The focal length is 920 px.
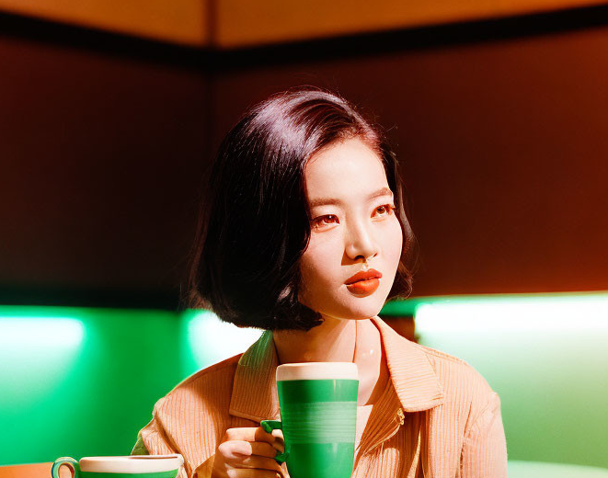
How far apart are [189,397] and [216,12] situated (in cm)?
252

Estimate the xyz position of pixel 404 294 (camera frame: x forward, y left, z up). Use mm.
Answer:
(1539, -166, -92)

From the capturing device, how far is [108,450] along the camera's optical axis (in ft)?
11.0

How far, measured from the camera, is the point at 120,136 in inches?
133

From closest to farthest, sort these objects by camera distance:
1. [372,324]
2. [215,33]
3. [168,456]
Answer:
[168,456], [372,324], [215,33]

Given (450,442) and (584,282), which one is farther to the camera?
(584,282)

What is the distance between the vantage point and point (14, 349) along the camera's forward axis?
3111mm

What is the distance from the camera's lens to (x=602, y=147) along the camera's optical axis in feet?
9.75

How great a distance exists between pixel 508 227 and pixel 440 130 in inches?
16.4

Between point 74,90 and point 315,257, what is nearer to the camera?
point 315,257

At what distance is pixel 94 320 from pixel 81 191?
476 mm

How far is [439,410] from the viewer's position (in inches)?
50.3

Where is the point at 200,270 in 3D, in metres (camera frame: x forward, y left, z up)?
(1.37, 0.15, -0.05)

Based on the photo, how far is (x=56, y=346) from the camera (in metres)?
3.23

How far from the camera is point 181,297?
11.3 feet

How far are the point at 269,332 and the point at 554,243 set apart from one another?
181 cm

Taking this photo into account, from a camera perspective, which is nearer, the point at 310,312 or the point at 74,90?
the point at 310,312

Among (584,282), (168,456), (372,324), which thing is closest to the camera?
(168,456)

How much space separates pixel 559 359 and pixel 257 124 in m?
2.04

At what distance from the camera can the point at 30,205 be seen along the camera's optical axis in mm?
3131

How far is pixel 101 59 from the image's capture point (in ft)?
11.0

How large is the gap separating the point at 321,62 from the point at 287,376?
249 cm

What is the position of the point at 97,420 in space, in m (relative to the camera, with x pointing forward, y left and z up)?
(3.33, 0.75, -0.66)
